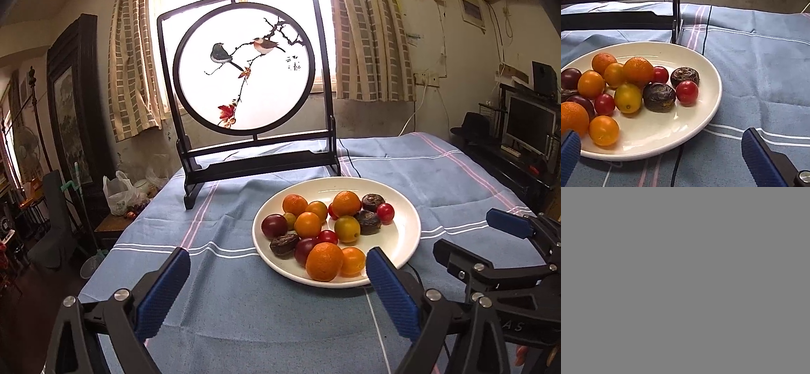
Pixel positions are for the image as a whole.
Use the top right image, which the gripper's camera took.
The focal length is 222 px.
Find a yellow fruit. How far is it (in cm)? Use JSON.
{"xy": [628, 98], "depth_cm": 27.1}
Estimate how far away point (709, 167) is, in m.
0.218
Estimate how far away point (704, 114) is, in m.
0.256
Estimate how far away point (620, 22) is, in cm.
48.2
